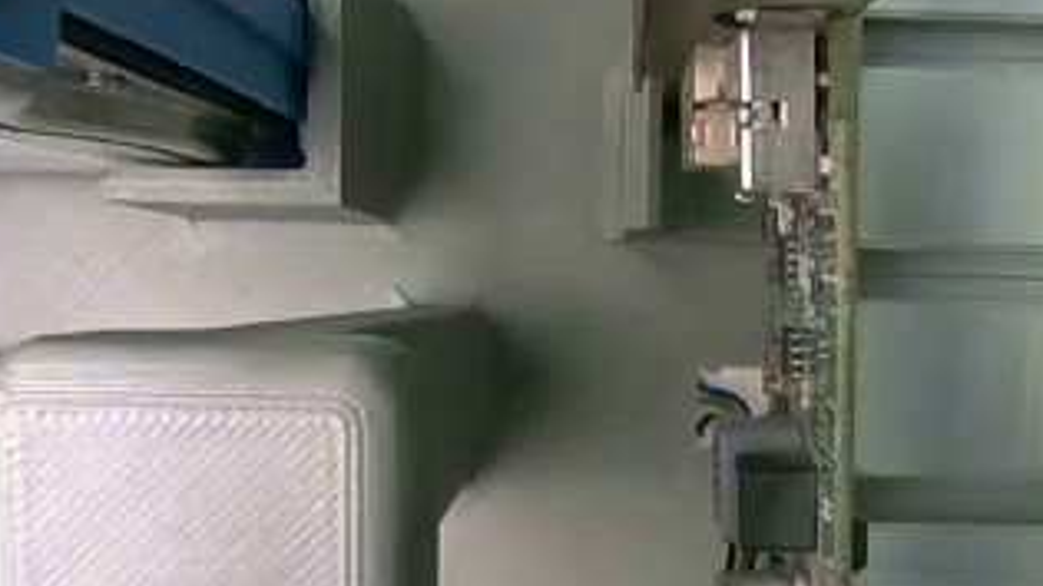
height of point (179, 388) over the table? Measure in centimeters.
14cm
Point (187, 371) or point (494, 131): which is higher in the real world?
Point (187, 371)
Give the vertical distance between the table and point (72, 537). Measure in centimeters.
14cm
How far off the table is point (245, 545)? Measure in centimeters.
14cm
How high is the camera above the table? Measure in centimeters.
22cm
